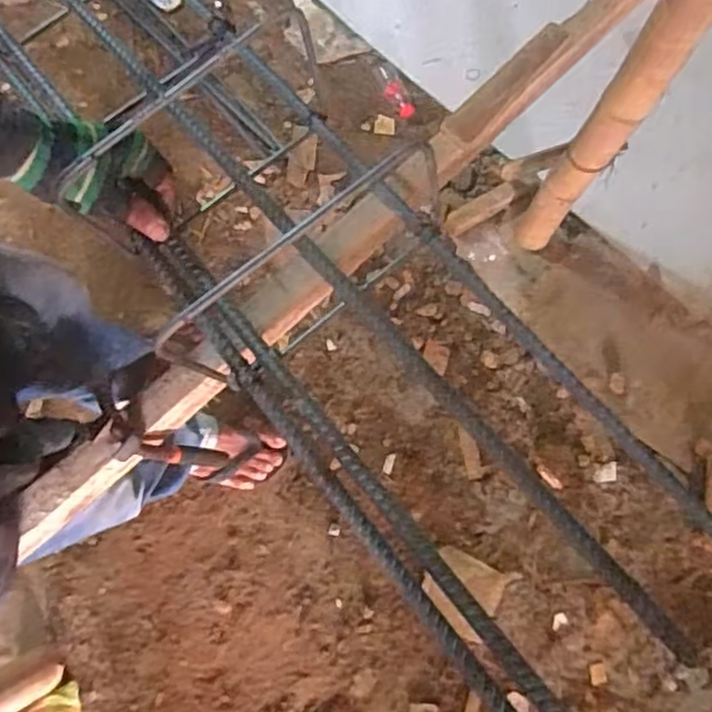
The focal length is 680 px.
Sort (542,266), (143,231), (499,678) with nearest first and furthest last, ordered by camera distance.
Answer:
(143,231)
(499,678)
(542,266)

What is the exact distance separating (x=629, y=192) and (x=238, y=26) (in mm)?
984

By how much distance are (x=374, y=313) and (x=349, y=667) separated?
604 mm

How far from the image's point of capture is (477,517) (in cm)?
127.6

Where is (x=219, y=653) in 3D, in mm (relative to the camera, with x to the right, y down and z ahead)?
(-221, 463, 1232)

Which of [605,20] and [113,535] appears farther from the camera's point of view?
[113,535]

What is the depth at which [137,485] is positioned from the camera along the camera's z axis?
876 mm

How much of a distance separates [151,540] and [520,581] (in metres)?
0.632

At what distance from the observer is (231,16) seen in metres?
1.524

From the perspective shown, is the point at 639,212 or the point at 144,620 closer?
the point at 144,620

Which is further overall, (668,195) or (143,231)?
(668,195)

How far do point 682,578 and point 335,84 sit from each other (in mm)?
1198

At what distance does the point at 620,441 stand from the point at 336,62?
101.7 cm

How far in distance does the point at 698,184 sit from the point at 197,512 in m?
1.202

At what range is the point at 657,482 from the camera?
1287 mm

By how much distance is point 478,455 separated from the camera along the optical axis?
1.310 m

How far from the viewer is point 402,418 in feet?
4.341

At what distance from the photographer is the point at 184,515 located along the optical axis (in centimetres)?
126.4

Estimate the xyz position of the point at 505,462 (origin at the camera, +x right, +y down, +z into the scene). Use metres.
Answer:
(0.274, 0.177, 1.305)

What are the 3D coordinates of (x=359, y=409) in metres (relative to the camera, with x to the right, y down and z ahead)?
(0.007, 0.084, 1.328)

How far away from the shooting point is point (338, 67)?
4.963ft

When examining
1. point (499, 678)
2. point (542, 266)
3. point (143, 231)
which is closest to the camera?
point (143, 231)

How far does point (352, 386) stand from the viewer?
134.5 centimetres
